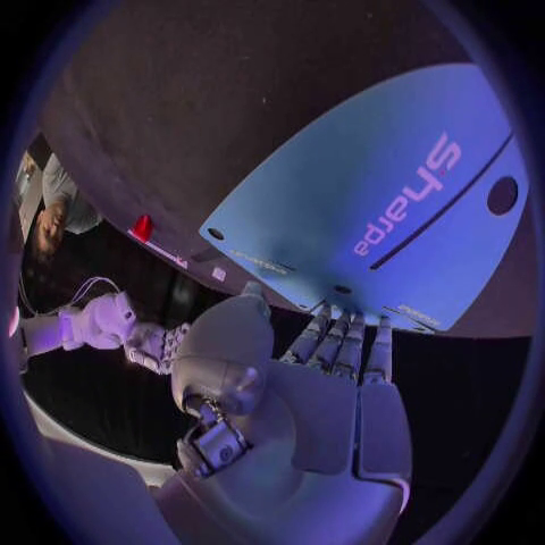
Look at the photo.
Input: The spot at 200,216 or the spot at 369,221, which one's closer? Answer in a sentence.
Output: I'd say the spot at 369,221.
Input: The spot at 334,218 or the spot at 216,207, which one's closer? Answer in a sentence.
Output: I'd say the spot at 334,218.
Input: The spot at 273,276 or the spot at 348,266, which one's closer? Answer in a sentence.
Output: I'd say the spot at 348,266.
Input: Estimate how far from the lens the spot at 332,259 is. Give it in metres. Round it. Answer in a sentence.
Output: I'd say 0.10 m.
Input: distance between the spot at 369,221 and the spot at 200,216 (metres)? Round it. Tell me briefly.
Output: Around 0.12 m, point to point.
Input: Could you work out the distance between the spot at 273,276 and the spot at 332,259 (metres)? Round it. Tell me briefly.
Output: Roughly 0.08 m.
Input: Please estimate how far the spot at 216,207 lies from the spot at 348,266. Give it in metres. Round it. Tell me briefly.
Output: Just about 0.10 m.
